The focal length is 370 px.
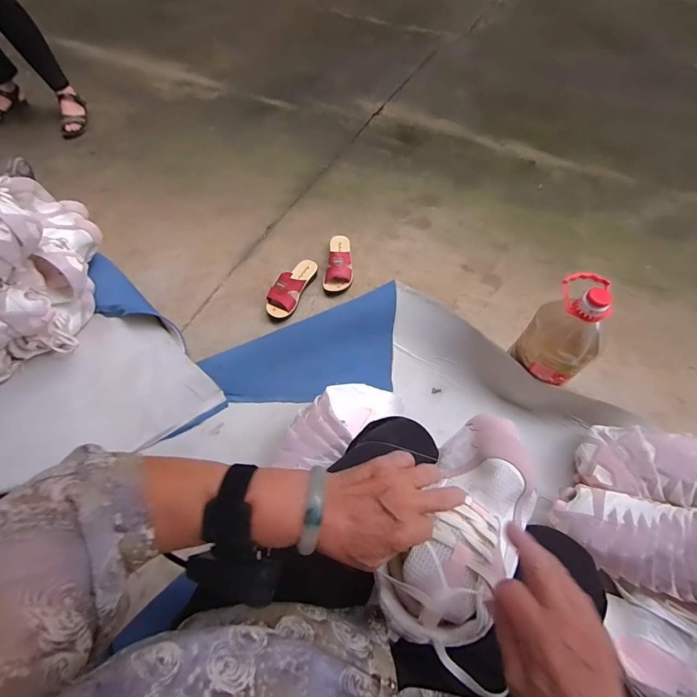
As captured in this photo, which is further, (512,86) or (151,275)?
(512,86)

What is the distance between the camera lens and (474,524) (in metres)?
0.382

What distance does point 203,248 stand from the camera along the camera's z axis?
1259mm

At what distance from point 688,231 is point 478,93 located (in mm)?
1132

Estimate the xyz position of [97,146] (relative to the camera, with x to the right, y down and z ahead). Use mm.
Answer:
(-1041, -837, 1547)

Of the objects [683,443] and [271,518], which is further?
[683,443]

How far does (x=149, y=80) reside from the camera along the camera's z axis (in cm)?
178.2

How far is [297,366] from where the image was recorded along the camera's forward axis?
3.348ft

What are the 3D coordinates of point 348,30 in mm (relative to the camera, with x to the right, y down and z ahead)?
(2, -1773, 2085)

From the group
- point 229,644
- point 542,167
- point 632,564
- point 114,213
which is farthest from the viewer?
point 542,167

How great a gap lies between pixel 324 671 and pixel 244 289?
3.342 ft

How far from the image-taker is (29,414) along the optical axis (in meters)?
0.952

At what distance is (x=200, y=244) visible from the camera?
1.272m

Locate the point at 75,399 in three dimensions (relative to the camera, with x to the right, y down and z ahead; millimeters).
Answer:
(-703, 132, 960)

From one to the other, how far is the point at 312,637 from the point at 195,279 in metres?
1.062

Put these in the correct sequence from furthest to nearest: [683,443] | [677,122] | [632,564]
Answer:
[677,122]
[683,443]
[632,564]

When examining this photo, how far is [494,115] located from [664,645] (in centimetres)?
206.9

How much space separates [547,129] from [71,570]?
2273mm

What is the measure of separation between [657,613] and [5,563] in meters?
0.971

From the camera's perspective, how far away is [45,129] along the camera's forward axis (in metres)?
1.575

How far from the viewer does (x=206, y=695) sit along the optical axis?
0.218 metres

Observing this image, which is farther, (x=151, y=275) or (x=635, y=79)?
(x=635, y=79)

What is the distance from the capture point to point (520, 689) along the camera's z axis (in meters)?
0.256
